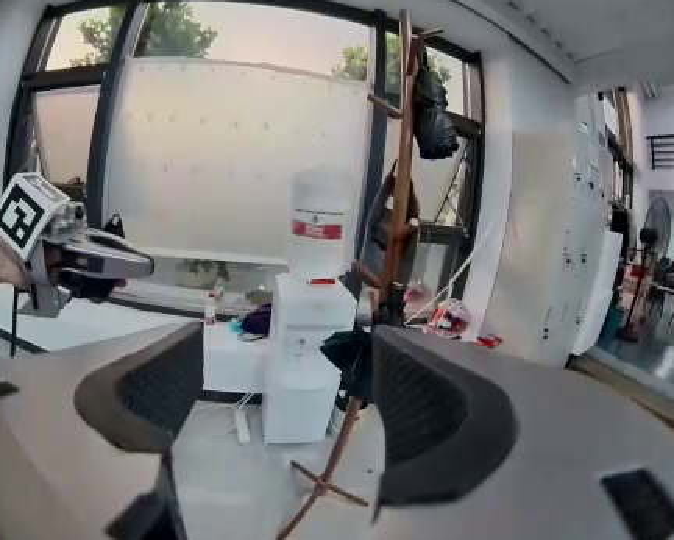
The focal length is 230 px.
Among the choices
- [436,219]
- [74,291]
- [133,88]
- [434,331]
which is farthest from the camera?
[436,219]

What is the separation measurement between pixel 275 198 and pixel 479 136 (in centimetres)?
157.4

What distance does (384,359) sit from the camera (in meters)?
0.095

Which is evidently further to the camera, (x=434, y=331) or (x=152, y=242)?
(x=434, y=331)

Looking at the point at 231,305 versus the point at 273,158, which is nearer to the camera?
the point at 273,158

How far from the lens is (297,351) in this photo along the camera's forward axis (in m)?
0.937

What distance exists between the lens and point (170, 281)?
138.1 centimetres

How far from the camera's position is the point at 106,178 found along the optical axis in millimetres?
937

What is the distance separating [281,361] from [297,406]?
275 millimetres

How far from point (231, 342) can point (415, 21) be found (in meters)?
2.439

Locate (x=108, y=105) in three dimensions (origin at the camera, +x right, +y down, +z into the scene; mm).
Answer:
(-1308, -905, 745)

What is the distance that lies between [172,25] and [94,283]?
5.925 feet

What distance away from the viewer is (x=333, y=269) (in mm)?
915

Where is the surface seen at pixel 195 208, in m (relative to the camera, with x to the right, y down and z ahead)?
(-0.828, -0.342, 1.197)

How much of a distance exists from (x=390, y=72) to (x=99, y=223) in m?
2.149

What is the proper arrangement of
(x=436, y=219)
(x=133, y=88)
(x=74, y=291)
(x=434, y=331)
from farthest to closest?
(x=436, y=219)
(x=434, y=331)
(x=133, y=88)
(x=74, y=291)

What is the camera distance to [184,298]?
1429 mm

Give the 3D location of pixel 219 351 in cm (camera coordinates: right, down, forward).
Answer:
(-60.1, 46.0, 116.2)

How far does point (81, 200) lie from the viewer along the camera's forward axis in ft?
2.899

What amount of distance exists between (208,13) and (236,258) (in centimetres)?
167.3

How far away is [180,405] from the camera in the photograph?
0.073 metres

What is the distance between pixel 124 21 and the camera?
550 mm
